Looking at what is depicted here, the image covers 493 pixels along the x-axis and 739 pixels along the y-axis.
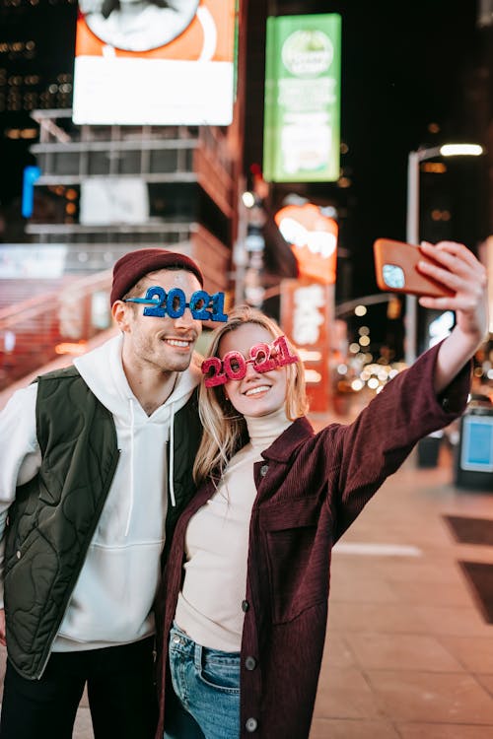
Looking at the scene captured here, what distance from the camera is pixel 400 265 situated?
1438mm

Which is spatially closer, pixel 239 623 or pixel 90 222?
pixel 239 623

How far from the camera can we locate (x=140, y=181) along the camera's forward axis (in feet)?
100

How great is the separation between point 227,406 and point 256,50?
15.1ft

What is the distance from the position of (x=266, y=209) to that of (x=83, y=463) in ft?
114

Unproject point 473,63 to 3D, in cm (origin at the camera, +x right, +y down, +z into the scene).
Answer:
(1530, -2061, 4091)

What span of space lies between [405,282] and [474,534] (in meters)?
7.05

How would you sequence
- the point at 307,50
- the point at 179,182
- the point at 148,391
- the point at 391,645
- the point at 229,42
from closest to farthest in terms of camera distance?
the point at 148,391 → the point at 229,42 → the point at 391,645 → the point at 307,50 → the point at 179,182

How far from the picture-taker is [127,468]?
87.7 inches

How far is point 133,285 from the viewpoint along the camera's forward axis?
230 cm

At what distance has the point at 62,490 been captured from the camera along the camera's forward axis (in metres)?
2.12

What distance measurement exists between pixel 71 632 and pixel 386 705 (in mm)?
2341

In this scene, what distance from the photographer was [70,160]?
30.3 meters

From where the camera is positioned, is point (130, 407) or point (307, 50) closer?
point (130, 407)

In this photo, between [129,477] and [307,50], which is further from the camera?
[307,50]

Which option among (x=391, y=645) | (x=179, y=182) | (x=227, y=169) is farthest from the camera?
(x=227, y=169)

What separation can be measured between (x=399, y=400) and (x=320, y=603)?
2.17 ft

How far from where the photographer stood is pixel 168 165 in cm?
3025

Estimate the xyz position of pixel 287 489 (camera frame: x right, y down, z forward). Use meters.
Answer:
(0.13, 0.39, 1.95)

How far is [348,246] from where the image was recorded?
247 feet

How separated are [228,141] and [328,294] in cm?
2006

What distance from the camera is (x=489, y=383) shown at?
18406mm

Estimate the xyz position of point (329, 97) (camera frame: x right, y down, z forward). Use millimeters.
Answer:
(1529, -5003, 11148)
